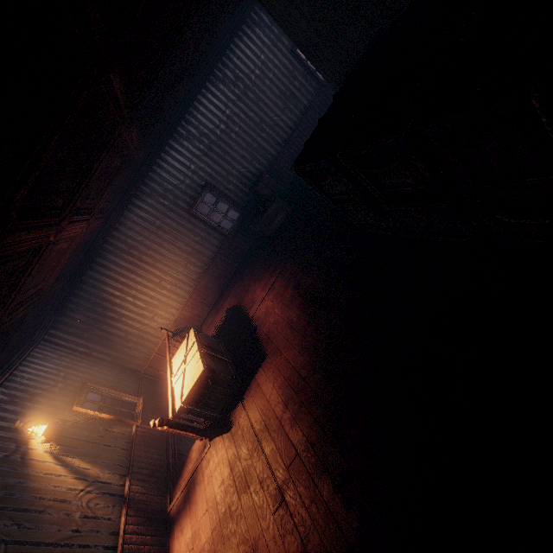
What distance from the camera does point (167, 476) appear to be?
6105mm

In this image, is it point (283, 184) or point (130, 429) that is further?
point (283, 184)

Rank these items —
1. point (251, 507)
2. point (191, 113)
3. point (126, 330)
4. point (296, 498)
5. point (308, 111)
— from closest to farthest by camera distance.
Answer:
point (296, 498)
point (251, 507)
point (191, 113)
point (126, 330)
point (308, 111)

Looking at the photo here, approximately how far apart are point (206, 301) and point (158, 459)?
4.56 m

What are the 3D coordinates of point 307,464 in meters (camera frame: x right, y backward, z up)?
(0.39, -3.51, -2.39)

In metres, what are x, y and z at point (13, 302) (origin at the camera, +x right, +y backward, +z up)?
(-3.83, -4.03, -0.38)

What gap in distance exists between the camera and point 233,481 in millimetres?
4402

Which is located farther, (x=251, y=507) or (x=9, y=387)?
(x=9, y=387)

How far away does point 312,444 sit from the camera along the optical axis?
11.7 feet

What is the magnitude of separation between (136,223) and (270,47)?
6.74m

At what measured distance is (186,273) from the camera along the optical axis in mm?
9016

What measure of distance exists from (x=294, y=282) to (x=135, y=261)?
207 inches

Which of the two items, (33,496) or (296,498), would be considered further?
(33,496)

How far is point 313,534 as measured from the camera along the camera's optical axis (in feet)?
9.90

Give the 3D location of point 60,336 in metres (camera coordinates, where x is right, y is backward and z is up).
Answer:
(-6.29, -8.07, -1.75)

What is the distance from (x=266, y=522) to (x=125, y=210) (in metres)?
7.96

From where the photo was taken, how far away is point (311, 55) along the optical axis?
16.8 feet

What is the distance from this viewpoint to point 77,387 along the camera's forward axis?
7.05m

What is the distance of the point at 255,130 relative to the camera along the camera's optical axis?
8.85 metres

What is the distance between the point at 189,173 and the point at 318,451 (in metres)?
7.93

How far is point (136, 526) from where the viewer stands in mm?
4844

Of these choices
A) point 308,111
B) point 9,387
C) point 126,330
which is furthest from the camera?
point 308,111

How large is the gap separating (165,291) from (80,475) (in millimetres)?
4948
